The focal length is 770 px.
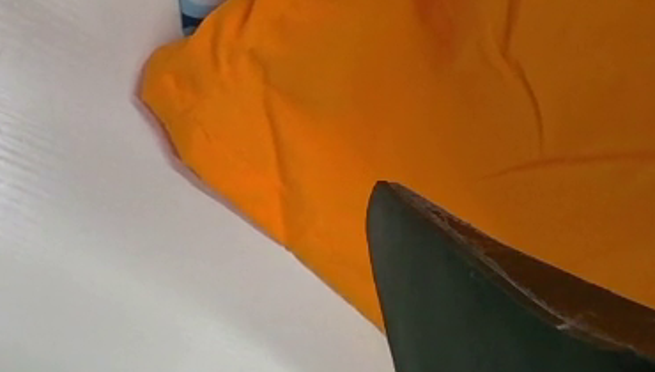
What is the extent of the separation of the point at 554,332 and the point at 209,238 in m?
0.28

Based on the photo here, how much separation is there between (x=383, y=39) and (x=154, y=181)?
0.375 feet

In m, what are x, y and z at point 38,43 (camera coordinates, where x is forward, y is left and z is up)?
(0.299, 0.119, 0.058)

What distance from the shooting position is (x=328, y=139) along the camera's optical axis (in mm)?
335

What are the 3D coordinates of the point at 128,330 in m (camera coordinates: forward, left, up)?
(0.323, 0.085, -0.061)

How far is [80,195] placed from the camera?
311 mm

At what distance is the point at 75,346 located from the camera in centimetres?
30.9

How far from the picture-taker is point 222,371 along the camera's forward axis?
13.83 inches

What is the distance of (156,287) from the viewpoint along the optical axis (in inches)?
13.05

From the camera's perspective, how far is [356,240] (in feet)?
1.20

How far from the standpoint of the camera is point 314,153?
1.121ft

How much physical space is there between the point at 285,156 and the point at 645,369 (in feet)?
0.92

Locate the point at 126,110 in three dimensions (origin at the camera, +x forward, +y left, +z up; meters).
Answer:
(0.323, 0.087, 0.032)

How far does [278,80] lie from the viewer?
321 millimetres

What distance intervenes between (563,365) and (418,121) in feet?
0.79

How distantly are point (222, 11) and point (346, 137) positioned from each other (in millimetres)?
75

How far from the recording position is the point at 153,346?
0.33 m

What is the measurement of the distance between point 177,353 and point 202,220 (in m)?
0.06
